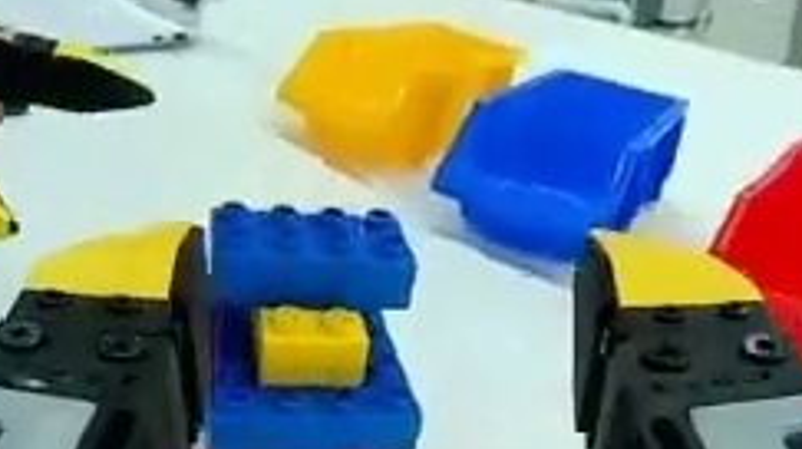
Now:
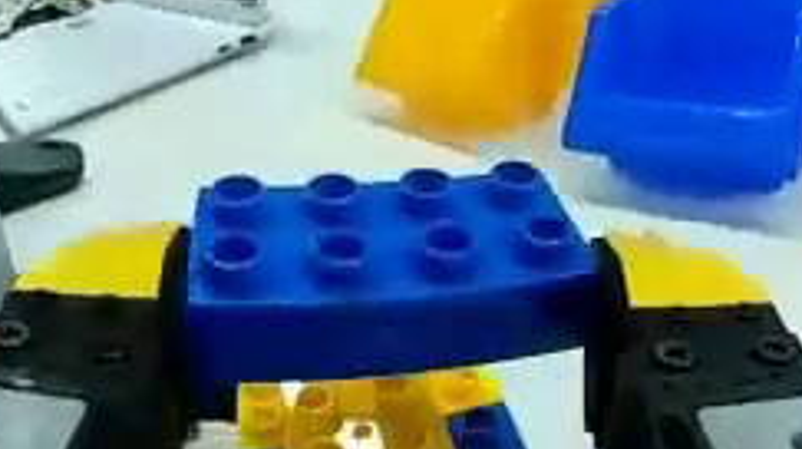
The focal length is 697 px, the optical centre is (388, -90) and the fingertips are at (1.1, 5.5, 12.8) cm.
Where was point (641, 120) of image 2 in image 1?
[492, 185]
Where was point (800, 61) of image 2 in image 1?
[619, 176]
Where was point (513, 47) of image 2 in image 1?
[405, 114]
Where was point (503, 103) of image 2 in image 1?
[388, 150]
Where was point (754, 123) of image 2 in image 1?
[574, 207]
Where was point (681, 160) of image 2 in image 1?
[513, 219]
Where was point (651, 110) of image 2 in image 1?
[502, 180]
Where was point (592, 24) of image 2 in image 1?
[473, 110]
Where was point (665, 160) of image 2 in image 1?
[502, 216]
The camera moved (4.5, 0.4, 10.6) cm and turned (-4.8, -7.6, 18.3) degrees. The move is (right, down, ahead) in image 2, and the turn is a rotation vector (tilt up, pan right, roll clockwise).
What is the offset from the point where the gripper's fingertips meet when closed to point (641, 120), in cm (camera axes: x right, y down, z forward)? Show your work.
Same point in image 1: (492, 185)
Lens distortion: too large to triangulate
Depth ~ 28.5 cm
Right of the camera ~ 11.3 cm
Down from the camera ~ 9.4 cm
Offset = (right, down, depth) - fingertips = (11.3, 9.4, 28.5) - (1.1, 5.5, 12.8) = (10.2, 3.9, 15.7) cm
Between the fingers? no
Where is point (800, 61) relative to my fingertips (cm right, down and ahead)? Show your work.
Same point in image 1: (619, 176)
Lens distortion: noticeable, but triangulation still works here
Corrected for the turn = (619, 176) rotated by (4.8, 7.6, -18.3) degrees = (786, 23)
Disparity in y = 23 - 61 = -38 px
Pixels from centre = 23 - (-90) = 113 px
Depth = (focal length * move down - pixels from centre * move ahead) / disparity = (697 * 0.4 - 113 * 10.6) / (-38) = (278.8 - 1197.8) / (-38) = -919 / (-38) = 24.2 cm
Right of the camera ~ 16.7 cm
Down from the camera ~ 6.1 cm
Offset = (right, down, depth) - fingertips = (16.7, 6.1, 24.2) - (1.1, 5.5, 12.8) = (15.6, 0.6, 11.4) cm
Between the fingers? no
